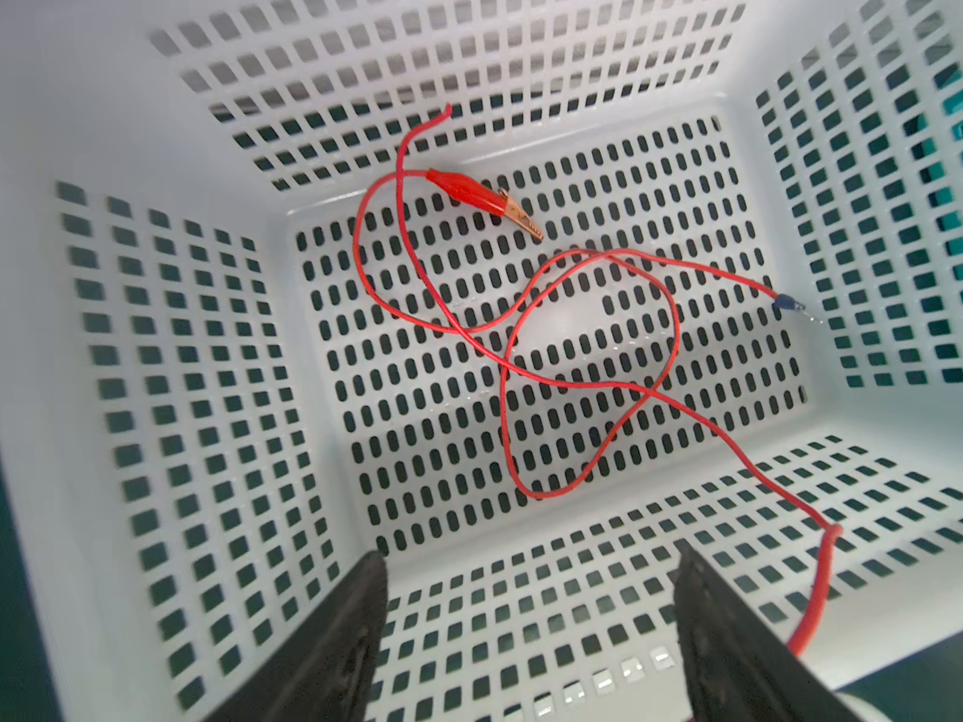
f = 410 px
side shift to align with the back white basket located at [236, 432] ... Left by 11.9 cm
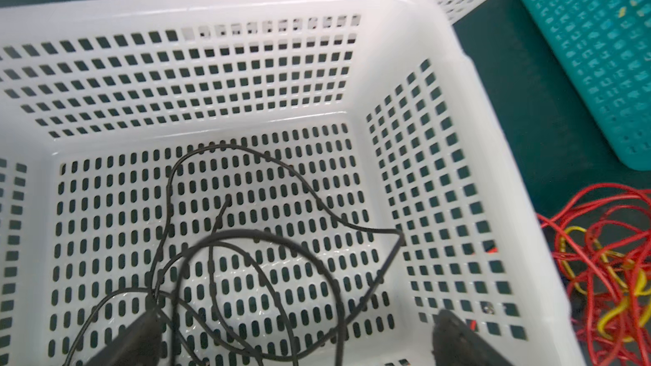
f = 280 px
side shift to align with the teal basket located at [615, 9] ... Right by 28.4 cm
